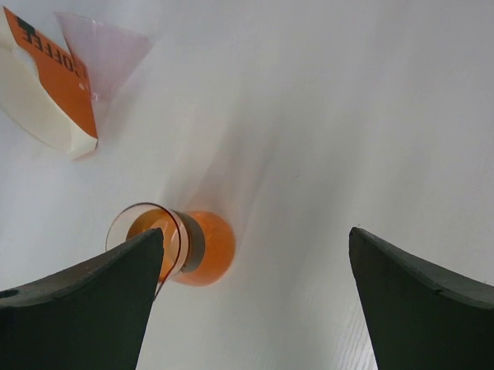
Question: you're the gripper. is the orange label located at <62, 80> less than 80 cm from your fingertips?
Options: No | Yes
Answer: Yes

